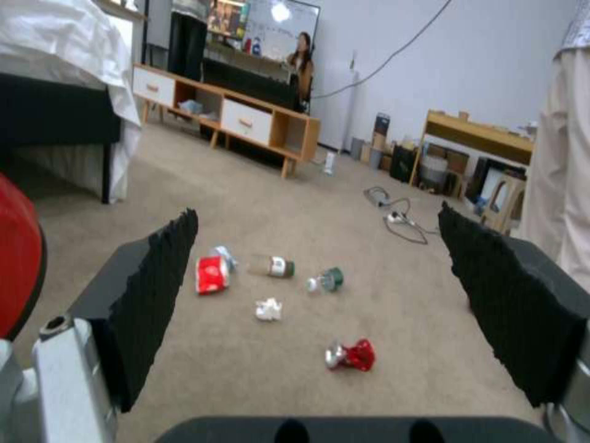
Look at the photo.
the can @ column 351, row 356 distance to camera (feet) = 2.5
the spot at pixel column 489, row 80 depth estimate (feet) = 14.2
the spot at pixel column 429, row 55 depth (feet) = 14.7
the spot at pixel column 159, row 43 depth value (feet) = 14.0
the can @ column 351, row 356 / the spot at pixel column 242, row 223 distance (feet) = 2.5
distance from the spot at pixel column 429, row 55 to the spot at pixel column 285, row 154 (feet) = 11.2
